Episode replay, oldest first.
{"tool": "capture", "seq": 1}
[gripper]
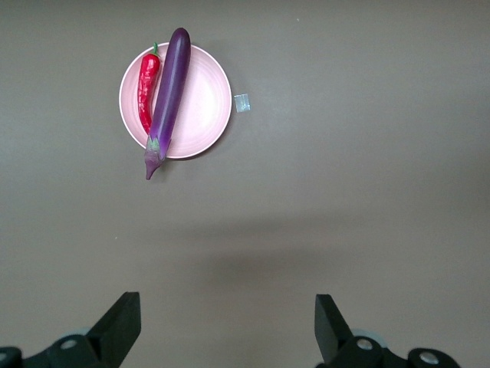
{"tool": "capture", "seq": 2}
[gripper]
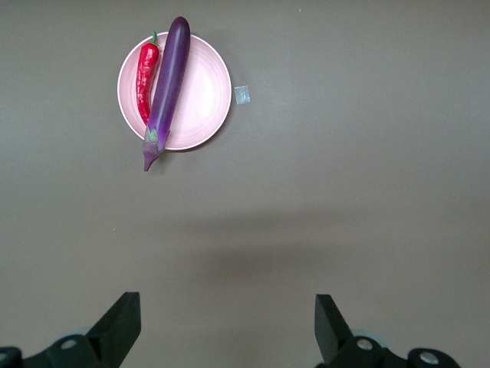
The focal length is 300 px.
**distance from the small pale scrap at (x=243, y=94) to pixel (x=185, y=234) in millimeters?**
About 277 millimeters

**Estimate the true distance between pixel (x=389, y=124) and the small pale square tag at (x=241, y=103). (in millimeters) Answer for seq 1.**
About 264 millimeters

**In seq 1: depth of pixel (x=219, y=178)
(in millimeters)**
About 544 millimeters

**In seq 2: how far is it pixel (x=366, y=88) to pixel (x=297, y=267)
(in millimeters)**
About 344 millimeters

